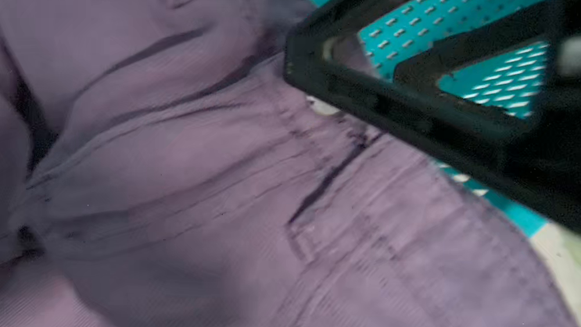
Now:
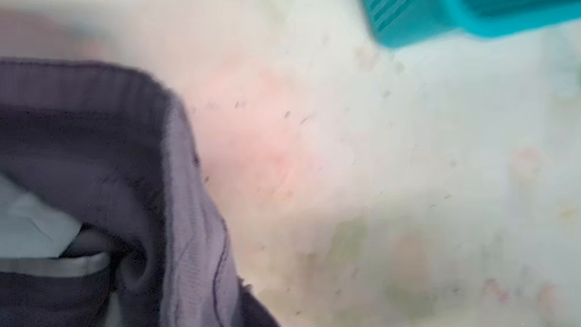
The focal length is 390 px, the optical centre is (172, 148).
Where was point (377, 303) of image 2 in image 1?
hidden
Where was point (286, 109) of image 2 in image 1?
out of view
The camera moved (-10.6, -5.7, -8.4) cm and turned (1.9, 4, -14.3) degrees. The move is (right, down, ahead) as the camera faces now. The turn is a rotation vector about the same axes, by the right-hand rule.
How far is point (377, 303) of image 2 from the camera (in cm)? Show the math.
Same point in image 1: hidden, so can't triangulate
Estimated depth ≈ 34.2 cm
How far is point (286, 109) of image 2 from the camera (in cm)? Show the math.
Same point in image 1: out of view, so can't triangulate
Estimated depth ≈ 35.4 cm
